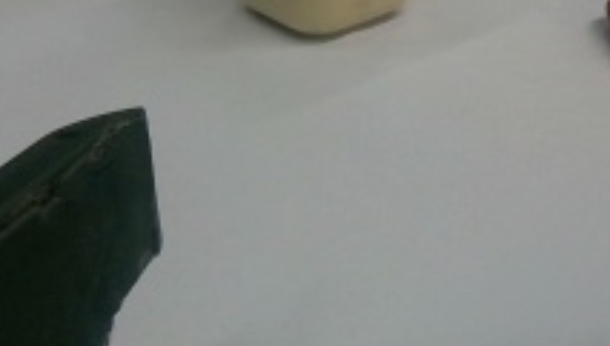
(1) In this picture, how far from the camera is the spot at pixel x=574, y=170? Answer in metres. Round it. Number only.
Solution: 0.23
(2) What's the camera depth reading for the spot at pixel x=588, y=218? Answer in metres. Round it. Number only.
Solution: 0.21
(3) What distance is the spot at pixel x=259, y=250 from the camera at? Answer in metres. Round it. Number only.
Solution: 0.21
